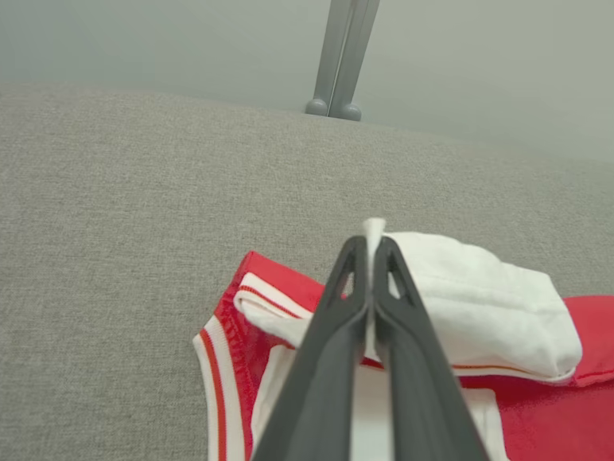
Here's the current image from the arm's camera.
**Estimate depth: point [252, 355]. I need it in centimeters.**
20.0 cm

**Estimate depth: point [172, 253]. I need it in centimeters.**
24.6 cm

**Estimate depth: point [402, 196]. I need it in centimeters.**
32.2 cm

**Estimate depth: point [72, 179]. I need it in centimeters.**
28.0 cm

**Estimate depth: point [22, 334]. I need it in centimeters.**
20.2 cm

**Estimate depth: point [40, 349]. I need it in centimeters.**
19.8 cm

